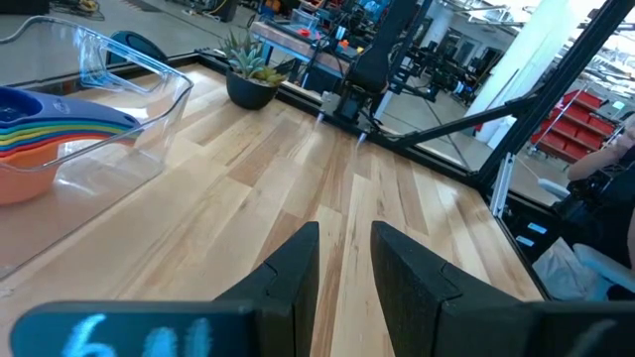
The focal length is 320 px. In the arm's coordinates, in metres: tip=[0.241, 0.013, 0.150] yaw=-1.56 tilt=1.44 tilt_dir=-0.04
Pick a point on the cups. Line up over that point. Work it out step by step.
Cups: at (45, 123)
Spot straight below the gripper: below the picture
Error right in the picture ≈ -0.204 m
Error up in the picture ≈ 0.149 m
Picture right, in the arm's axes = (cos(yaw), sin(yaw)) = (cos(-1.56), sin(-1.56)) = (0.011, -1.000)
Picture up, in the arm's axes = (-sin(yaw), cos(yaw)) = (1.000, 0.011)
Move = error right × picture right + error up × picture up = -0.204 × (0.011, -1.000) + 0.149 × (1.000, 0.011) = (0.147, 0.206) m
Goal = tip + move = (0.241, 0.013) + (0.147, 0.206) = (0.388, 0.219) m
Distance to move = √(0.147² + 0.206²) = 0.253 m
Lined up before the move (within 0.02 m)? 0.253 ≥ 0.02, so no
